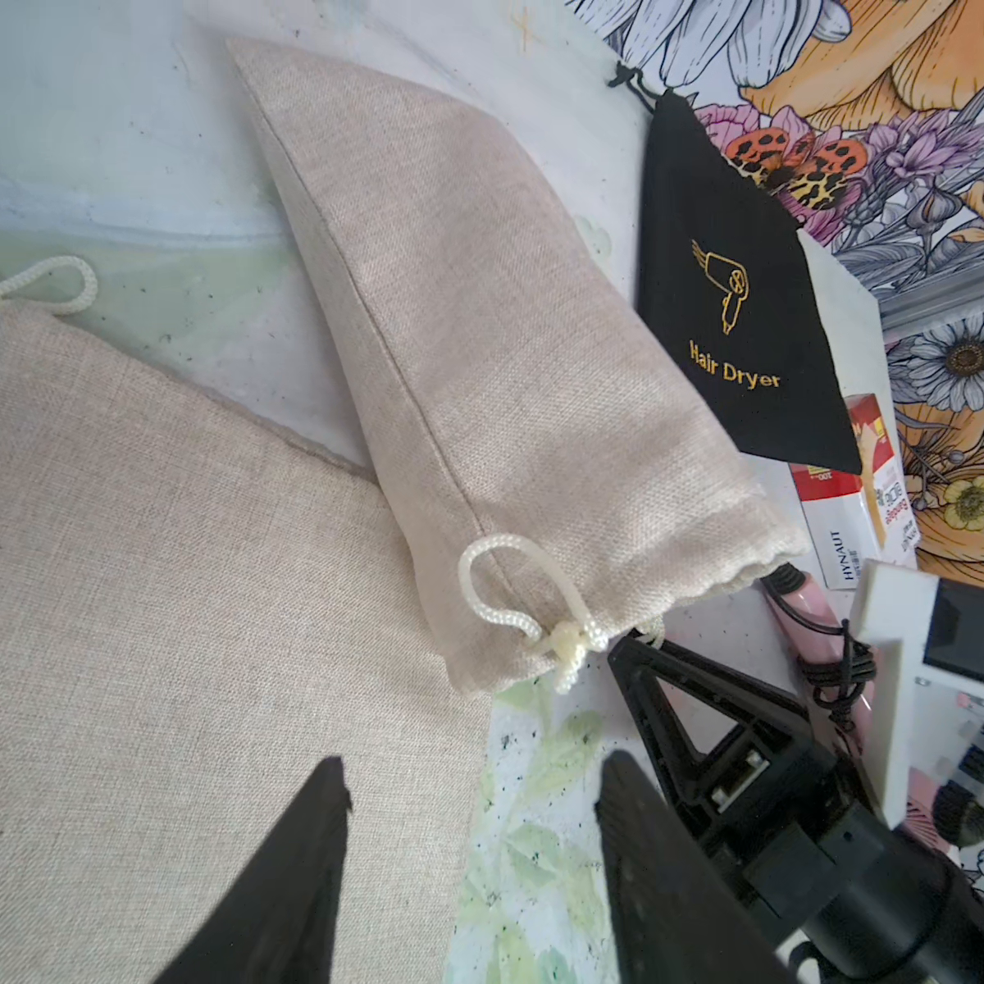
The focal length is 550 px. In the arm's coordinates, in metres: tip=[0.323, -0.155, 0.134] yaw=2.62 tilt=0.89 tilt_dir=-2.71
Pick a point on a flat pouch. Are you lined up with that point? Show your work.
Flat pouch: at (96, 638)
Spot straight below the gripper: (278, 697)
Gap right in the image: about -0.055 m
Gap up in the image: about 0.021 m
Image right, in the arm's axes = (cos(yaw), sin(yaw)) = (cos(2.62), sin(2.62)) = (-0.867, 0.498)
Image up, in the arm's axes = (-sin(yaw), cos(yaw)) = (-0.498, -0.867)
Move = gap right * image right + gap up * image up = -0.055 * (-0.867, 0.498) + 0.021 * (-0.498, -0.867) = (0.037, -0.046) m
Goal = tip + move = (0.323, -0.155) + (0.037, -0.046) = (0.360, -0.201) m
Distance to move = sqrt(0.037^2 + (-0.046)^2) = 0.059 m
Lined up (within 0.02 m)? 0.059 >= 0.02, so no
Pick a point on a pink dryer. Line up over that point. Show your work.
Pink dryer: at (806, 608)
Spot straight below the gripper: (278, 697)
Gap right in the image: about 0.354 m
Gap up in the image: about 0.027 m
Image right, in the arm's axes = (cos(yaw), sin(yaw)) = (cos(2.62), sin(2.62)) = (-0.867, 0.498)
Image up, in the arm's axes = (-sin(yaw), cos(yaw)) = (-0.498, -0.867)
Move = gap right * image right + gap up * image up = 0.354 * (-0.867, 0.498) + 0.027 * (-0.498, -0.867) = (-0.320, 0.153) m
Goal = tip + move = (0.323, -0.155) + (-0.320, 0.153) = (0.003, -0.002) m
Distance to move = sqrt((-0.320)^2 + 0.153^2) = 0.355 m
Lined up to begin with (within 0.02 m)? 0.355 >= 0.02, so no
